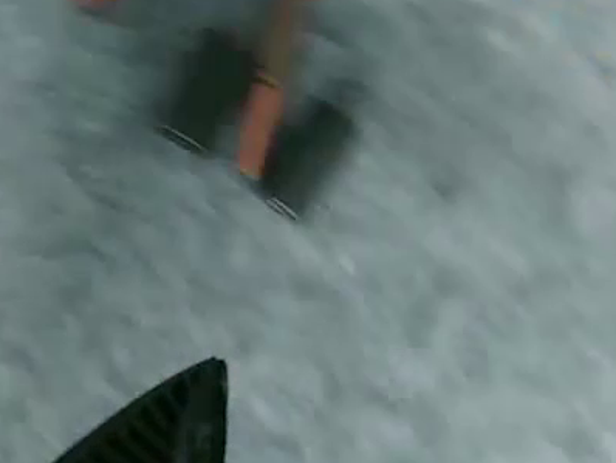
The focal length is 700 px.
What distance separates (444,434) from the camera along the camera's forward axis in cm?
21.7

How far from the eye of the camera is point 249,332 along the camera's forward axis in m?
0.213

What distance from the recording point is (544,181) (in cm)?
22.7

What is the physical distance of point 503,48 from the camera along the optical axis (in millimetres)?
229

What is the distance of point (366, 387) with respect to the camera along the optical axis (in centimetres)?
21.5

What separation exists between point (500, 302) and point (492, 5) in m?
0.095

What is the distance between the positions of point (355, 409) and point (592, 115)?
4.77 inches

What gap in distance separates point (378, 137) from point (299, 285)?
53mm

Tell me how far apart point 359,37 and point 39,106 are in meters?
0.101

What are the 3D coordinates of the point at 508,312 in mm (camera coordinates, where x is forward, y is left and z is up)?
(222, -63, -25)

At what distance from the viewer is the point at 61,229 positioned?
0.209 meters

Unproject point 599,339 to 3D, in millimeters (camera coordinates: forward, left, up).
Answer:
(224, -92, -34)

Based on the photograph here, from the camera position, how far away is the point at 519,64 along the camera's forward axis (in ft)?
0.751

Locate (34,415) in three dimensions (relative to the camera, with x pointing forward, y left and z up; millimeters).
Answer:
(204, 81, -55)

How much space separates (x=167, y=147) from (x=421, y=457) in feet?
0.405

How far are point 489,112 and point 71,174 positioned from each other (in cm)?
13.2

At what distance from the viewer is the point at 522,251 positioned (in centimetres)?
22.4

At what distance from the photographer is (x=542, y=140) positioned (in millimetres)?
228
